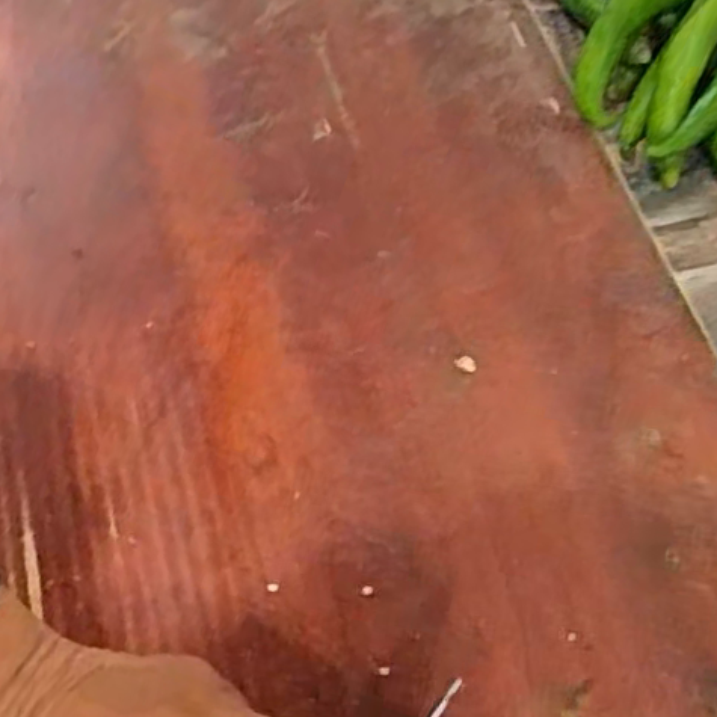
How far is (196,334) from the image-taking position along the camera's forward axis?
0.419m

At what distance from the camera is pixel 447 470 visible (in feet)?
1.295

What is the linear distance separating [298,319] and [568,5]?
0.962ft

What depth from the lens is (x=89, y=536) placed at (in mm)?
365

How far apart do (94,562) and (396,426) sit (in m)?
0.145

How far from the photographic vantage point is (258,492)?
1.250 feet

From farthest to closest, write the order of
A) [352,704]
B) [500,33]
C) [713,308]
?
1. [500,33]
2. [713,308]
3. [352,704]

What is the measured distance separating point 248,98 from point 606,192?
207mm

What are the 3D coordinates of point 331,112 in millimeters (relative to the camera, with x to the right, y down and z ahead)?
(-16, -139, 499)

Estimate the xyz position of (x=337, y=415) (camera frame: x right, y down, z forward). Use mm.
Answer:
(-10, 27, 405)

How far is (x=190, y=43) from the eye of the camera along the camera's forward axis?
519mm

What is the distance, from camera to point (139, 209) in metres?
0.456

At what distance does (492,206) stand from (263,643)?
10.37 inches

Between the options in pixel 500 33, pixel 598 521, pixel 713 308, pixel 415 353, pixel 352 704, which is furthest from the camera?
pixel 500 33

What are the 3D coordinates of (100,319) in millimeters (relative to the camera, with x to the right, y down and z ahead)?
(-125, -19, 421)

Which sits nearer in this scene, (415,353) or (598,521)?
(598,521)

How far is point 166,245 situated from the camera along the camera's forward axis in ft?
1.464

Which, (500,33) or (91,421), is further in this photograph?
(500,33)

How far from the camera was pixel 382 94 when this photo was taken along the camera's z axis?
513 mm

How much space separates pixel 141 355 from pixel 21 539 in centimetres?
10.0

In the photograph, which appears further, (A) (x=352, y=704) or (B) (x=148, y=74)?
(B) (x=148, y=74)

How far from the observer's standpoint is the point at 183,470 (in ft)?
1.256

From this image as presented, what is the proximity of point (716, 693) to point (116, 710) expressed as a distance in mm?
232
